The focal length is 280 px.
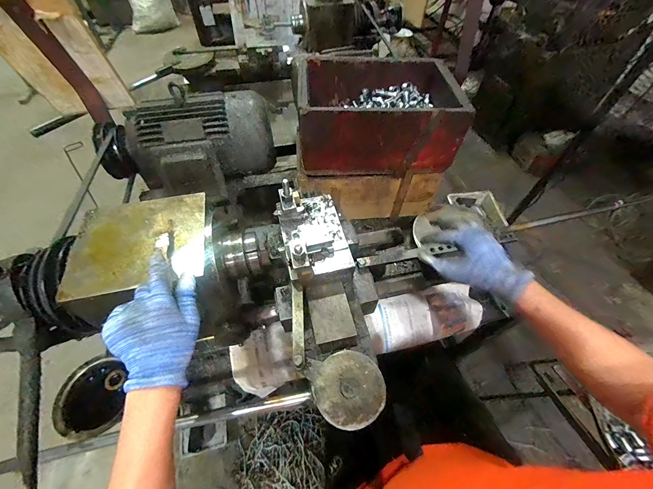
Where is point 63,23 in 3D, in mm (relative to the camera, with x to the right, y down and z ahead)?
(-545, -458, 586)

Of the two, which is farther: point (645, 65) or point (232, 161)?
point (645, 65)

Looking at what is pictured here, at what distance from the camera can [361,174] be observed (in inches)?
26.19

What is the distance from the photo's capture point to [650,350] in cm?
67.8

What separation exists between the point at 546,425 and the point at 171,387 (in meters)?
1.413

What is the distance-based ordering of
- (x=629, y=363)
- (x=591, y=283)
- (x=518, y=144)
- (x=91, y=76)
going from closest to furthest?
1. (x=629, y=363)
2. (x=91, y=76)
3. (x=591, y=283)
4. (x=518, y=144)

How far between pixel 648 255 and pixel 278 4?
2.942 metres

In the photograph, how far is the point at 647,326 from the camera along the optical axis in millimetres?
1336

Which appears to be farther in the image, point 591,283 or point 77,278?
point 591,283

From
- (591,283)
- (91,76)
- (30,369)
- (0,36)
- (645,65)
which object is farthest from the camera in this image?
(591,283)

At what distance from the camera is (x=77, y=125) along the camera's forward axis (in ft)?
5.439

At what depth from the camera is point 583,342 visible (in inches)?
13.69

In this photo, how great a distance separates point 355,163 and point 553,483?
572 millimetres

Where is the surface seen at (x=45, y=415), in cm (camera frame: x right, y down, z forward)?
(-47.3, 28.9, 47.7)

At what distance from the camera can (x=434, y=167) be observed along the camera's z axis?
0.661 m

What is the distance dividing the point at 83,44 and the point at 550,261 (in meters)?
1.981

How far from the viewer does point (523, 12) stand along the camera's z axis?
176.4cm

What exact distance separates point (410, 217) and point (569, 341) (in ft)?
1.561

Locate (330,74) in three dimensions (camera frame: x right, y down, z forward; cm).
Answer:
(1.1, -41.3, 68.7)

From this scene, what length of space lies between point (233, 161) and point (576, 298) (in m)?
1.778

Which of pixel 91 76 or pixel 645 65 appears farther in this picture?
pixel 645 65

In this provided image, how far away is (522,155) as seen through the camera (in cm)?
195.4

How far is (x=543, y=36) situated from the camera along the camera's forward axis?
165.1 centimetres
